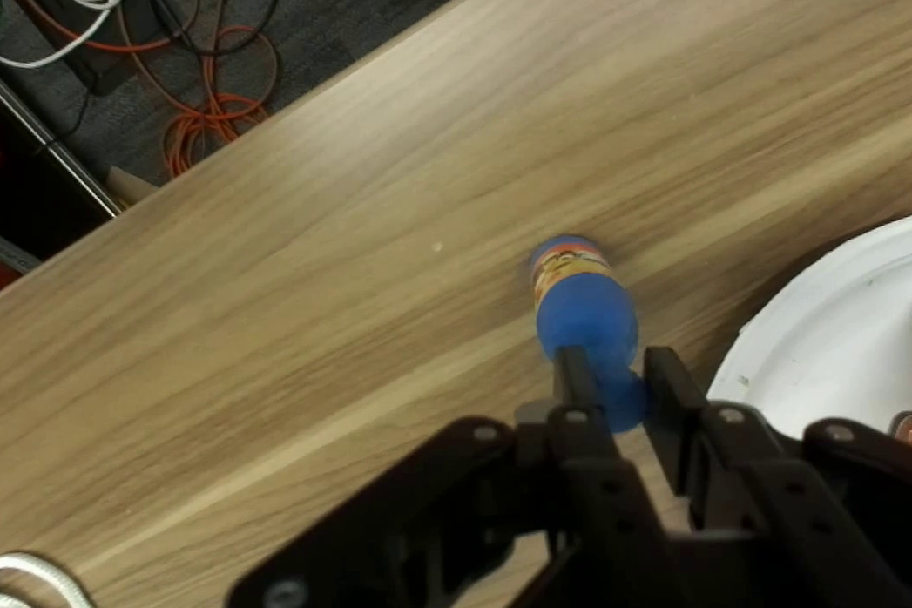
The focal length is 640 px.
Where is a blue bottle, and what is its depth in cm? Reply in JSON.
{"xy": [582, 301], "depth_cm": 19.5}
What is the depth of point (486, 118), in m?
0.244
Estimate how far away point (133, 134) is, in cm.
129.3
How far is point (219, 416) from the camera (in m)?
0.290
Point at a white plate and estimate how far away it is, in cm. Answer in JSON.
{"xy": [830, 356], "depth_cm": 27.8}
